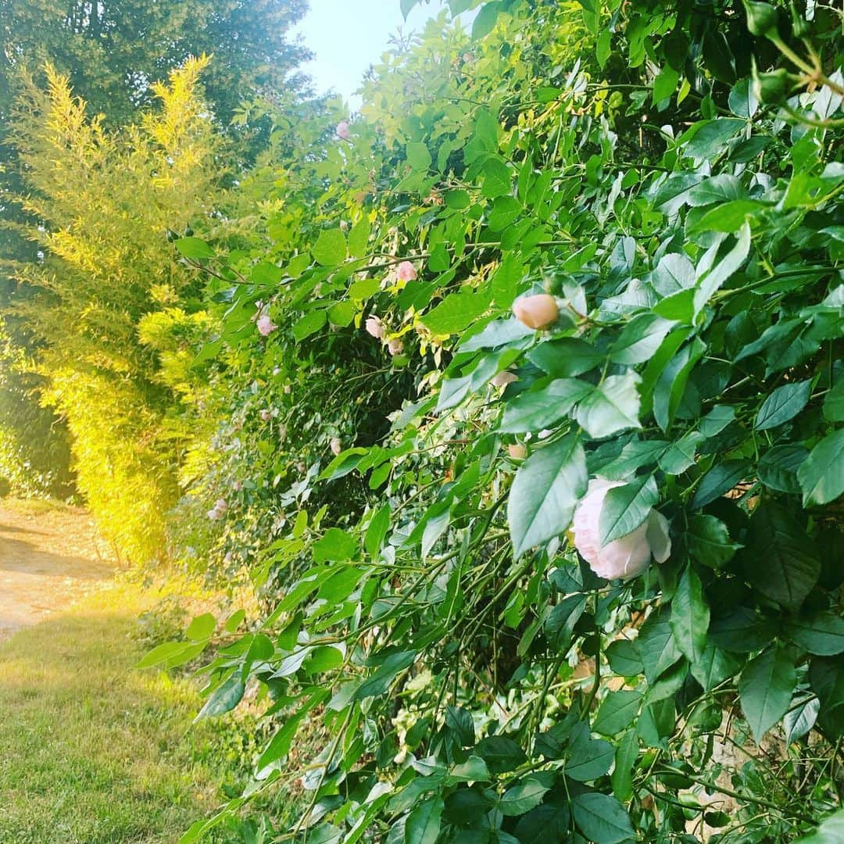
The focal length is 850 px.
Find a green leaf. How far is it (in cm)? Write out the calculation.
Pixel: (546, 493)
Endpoints: (515, 555), (575, 436)
Apparent size = √((575 − 515)² + (555 − 436)²) = 133 px
Real size ≈ 7.0 cm
Distance = focal length × real size / apparent size = 850 × 7.0 / 133 = 44.7 cm
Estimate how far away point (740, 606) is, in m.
0.561
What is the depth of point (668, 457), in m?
0.511
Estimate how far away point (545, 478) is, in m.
0.454
